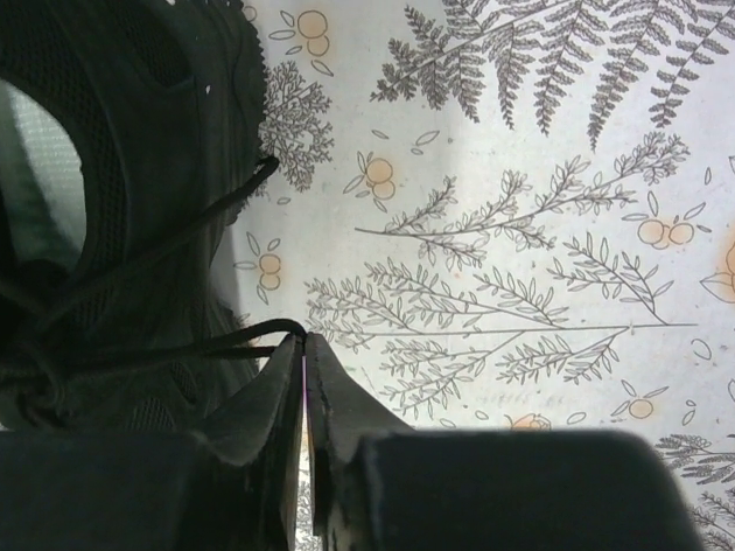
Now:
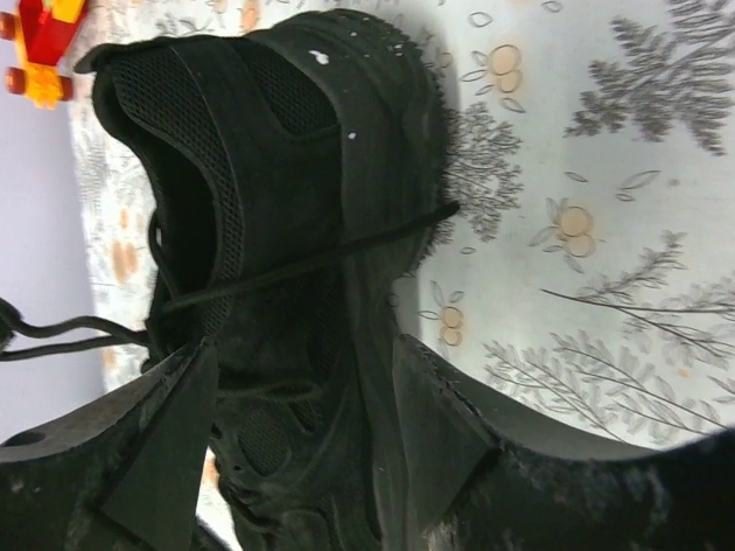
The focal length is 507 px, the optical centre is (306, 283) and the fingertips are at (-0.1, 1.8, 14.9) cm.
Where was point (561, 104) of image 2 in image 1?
[366, 72]
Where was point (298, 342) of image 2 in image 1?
[183, 319]
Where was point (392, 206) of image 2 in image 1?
[233, 162]
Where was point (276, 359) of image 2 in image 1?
[165, 341]
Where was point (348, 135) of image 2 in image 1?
[205, 89]
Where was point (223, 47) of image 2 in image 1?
out of view
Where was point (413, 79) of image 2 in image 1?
[243, 32]
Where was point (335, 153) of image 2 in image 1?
[196, 109]
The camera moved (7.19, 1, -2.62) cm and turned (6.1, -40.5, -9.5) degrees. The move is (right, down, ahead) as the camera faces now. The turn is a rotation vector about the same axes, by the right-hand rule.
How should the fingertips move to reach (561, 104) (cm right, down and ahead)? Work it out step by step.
In image 1: (366, 72)
Lens distortion: small
Without the rotation = (366, 72) rotated by (-6.1, 40.5, 9.5) degrees = (891, 107)
Parallax in x = 891 - 561 = 330 px
Pixels from centre = 891 - 306 = 585 px
Depth = (focal length × move right - pixels from centre × move ahead) / parallax = (507 × 7.19 - 585 × (-2.62)) / 330 = (3645.33 - (-1532.7)) / 330 = 5178.03 / 330 = 15.7 cm
Right of the camera = (x - centre x) × depth / focal length = (561 - 306) × 15.7 / 507 = 7.9 cm
Down from the camera = (y - centre y) × depth / focal length = (104 - 283) × 15.7 / 507 = -5.5 cm
Offset = (right, down, depth) - fingertips = (7.9, -5.5, 15.7) - (-0.1, 1.8, 14.9) = (8.0, -7.3, 0.8) cm
Would the fingertips close on that exact spot? no
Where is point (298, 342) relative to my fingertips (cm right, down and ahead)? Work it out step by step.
In image 1: (183, 319)
Lens distortion: small
Without the rotation = (183, 319) rotated by (-6.1, 40.5, 9.5) degrees = (552, 391)
Parallax in x = 552 - 298 = 254 px
Pixels from centre = 552 - 306 = 246 px
Depth = (focal length × move right - pixels from centre × move ahead) / parallax = (507 × 7.19 - 246 × (-2.62)) / 254 = (3645.33 - (-644.52)) / 254 = 4289.85 / 254 = 16.9 cm
Right of the camera = (x - centre x) × depth / focal length = (298 - 306) × 16.9 / 507 = -0.3 cm
Down from the camera = (y - centre y) × depth / focal length = (342 - 283) × 16.9 / 507 = 2.0 cm
Offset = (right, down, depth) - fingertips = (-0.3, 2.0, 16.9) - (-0.1, 1.8, 14.9) = (-0.2, 0.2, 2.0) cm
Would the fingertips close on that exact spot? maybe
